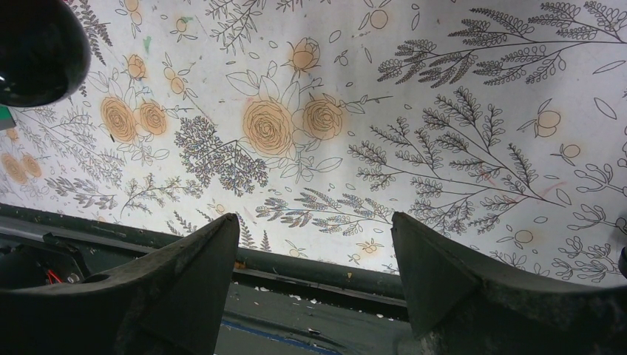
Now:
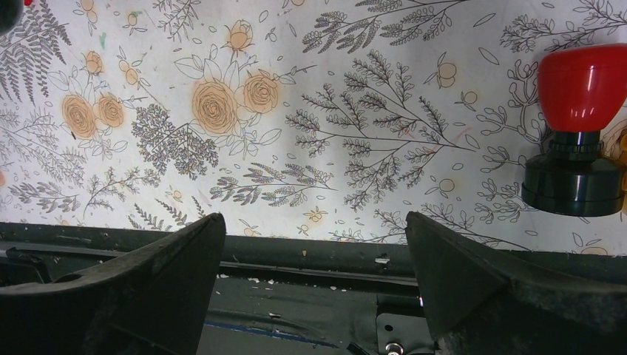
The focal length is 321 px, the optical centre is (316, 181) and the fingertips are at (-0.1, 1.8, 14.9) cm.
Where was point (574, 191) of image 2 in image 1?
out of view
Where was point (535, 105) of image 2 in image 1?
out of view
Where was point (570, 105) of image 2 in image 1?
out of view
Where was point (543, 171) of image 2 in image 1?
out of view
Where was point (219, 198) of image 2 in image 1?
[266, 217]
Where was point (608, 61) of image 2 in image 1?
out of view
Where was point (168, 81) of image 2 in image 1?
[217, 95]
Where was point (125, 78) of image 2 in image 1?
[170, 87]
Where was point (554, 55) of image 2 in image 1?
out of view
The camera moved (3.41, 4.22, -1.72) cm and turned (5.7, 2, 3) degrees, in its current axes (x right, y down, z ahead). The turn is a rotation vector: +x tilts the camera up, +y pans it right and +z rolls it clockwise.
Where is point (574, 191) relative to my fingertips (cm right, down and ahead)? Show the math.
Match in image 1: out of view, so can't triangulate
Depth ≈ 15.2 cm
Right of the camera ≈ 12.4 cm
Down from the camera ≈ 0.5 cm
From the fingertips = (right, down, depth) - fingertips = (12.4, 0.5, 15.2) - (-0.1, 1.8, 14.9) = (12.5, -1.3, 0.3) cm
If I closed now, would that point be between the fingertips? no
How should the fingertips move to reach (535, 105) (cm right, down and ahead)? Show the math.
Match in image 1: out of view, so can't triangulate
Depth ≈ 17.3 cm
Right of the camera ≈ 12.0 cm
Down from the camera ≈ -4.1 cm
From the fingertips = (right, down, depth) - fingertips = (12.0, -4.1, 17.3) - (-0.1, 1.8, 14.9) = (12.1, -5.9, 2.4) cm
If I closed now, would that point be between the fingertips? no
